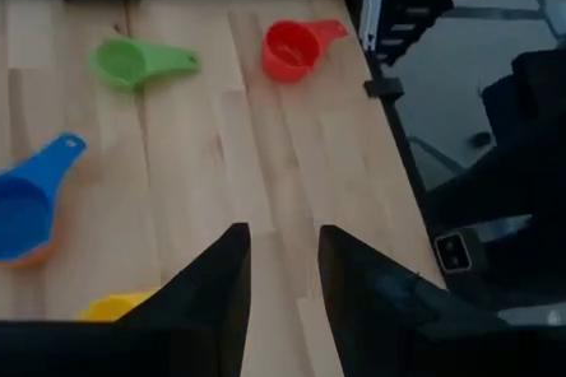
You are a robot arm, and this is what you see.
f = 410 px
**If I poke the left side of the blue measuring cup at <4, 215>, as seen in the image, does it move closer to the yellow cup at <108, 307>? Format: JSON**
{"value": "yes"}

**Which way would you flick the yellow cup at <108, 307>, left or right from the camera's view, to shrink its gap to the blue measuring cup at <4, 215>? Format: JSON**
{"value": "left"}

